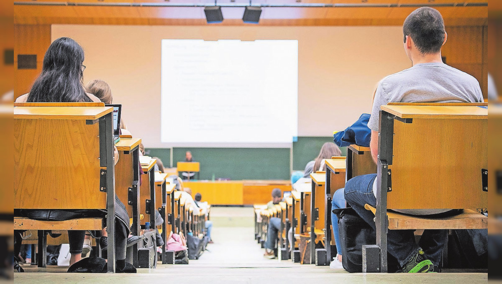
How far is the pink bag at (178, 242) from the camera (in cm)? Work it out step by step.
Edge pixels: (166, 247), (187, 247)
True span ~ 18.7 cm
Span in pixels = 187 - 166 = 21 px
Focal length ~ 460 px
Distance = focal length * true span / span in pixels = 460 * 18.7 / 21 = 409.6 cm
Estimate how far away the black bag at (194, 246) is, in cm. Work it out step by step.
Edge pixels: (189, 234), (189, 259)
True span ~ 31.7 cm
Span in pixels = 259 - 234 = 25 px
Distance = focal length * true span / span in pixels = 460 * 31.7 / 25 = 583.3 cm
